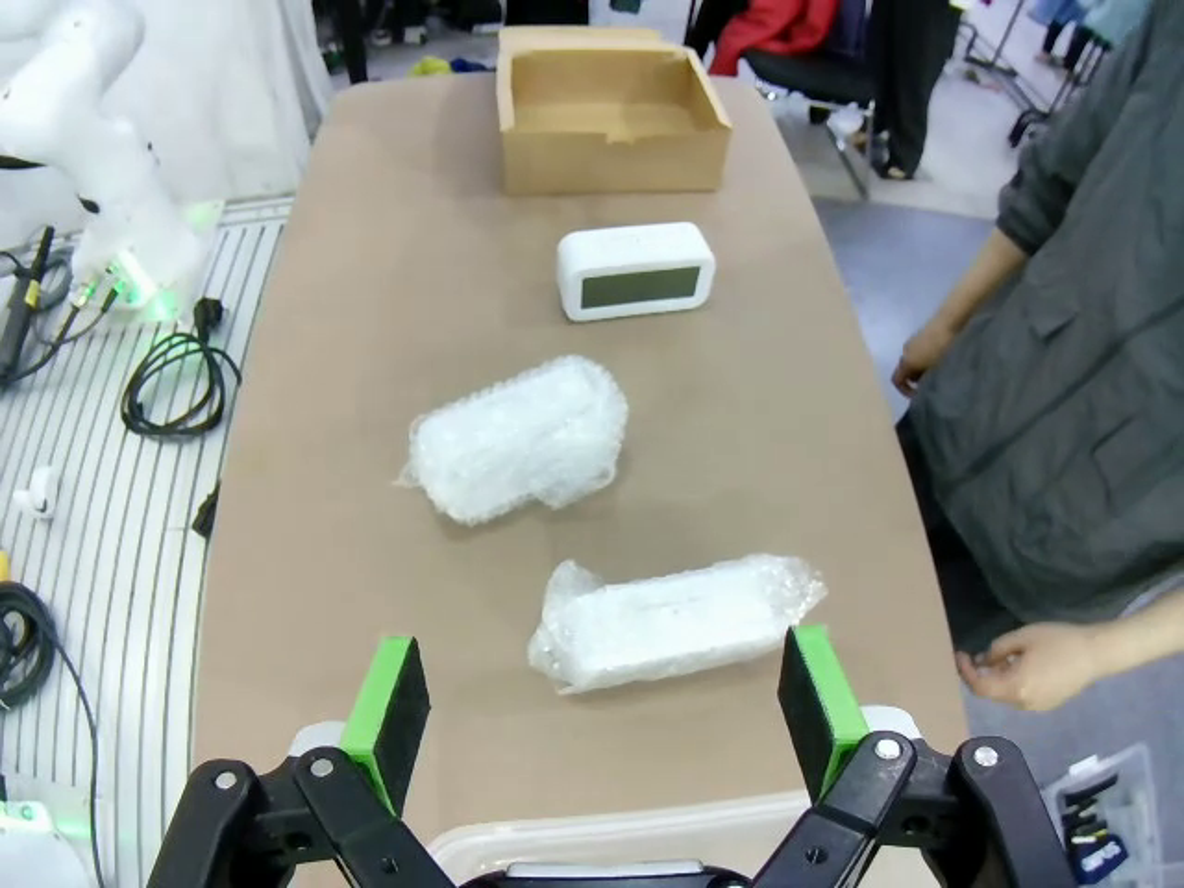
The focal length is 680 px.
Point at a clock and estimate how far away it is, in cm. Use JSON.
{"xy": [635, 269], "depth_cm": 56.6}
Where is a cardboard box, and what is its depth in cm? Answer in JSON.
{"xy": [605, 110], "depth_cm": 78.4}
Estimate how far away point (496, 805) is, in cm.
41.4
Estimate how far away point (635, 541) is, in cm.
51.4
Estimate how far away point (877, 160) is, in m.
2.180
